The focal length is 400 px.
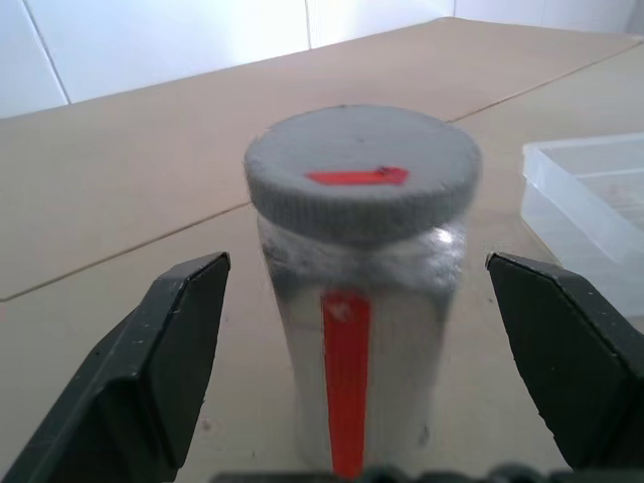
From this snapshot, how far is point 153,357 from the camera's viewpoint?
0.200 feet

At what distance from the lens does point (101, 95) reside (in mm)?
542

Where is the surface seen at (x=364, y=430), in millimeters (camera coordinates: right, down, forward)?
(10, 48, 101)

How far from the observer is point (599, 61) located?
513 mm

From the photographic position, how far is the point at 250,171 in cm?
7.2

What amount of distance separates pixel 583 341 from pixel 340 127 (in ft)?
0.198

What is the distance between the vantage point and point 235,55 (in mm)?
632

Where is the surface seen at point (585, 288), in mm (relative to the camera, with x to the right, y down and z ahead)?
(49, 9, 74)

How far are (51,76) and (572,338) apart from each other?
62.8 cm

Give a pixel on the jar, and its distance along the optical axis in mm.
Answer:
(362, 332), 81 mm

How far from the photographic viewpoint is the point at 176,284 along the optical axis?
7.5 cm

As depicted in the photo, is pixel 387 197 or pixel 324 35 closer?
pixel 387 197

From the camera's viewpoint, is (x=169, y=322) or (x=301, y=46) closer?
(x=169, y=322)

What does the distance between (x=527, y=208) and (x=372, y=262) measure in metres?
0.197

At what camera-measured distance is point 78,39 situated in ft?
1.646

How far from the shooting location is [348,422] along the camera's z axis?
0.322ft

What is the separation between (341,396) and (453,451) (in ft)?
0.184

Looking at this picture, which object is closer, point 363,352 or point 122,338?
point 122,338
